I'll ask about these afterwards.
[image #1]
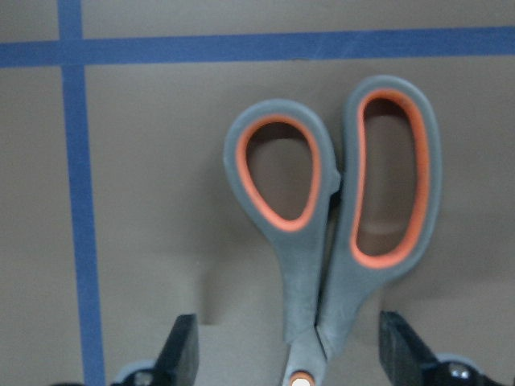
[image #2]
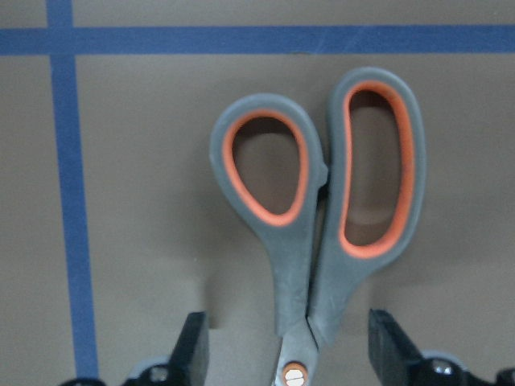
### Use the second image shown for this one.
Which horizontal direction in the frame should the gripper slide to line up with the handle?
right

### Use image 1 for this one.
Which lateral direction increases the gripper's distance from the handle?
left

